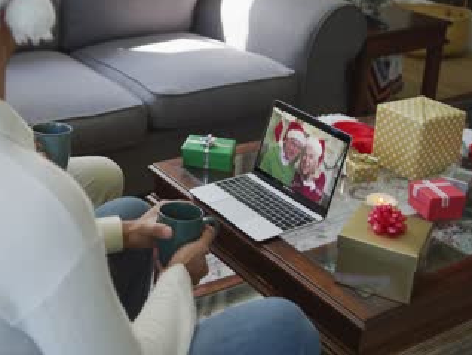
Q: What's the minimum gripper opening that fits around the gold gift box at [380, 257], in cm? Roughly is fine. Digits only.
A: 18
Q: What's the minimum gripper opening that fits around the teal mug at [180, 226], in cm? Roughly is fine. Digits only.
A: 9
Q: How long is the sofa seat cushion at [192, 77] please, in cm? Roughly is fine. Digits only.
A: 74
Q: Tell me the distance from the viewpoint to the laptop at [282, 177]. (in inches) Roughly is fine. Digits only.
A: 109
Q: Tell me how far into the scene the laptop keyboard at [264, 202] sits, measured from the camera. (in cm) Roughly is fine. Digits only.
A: 273
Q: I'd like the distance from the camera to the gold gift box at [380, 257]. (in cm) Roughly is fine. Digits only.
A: 237
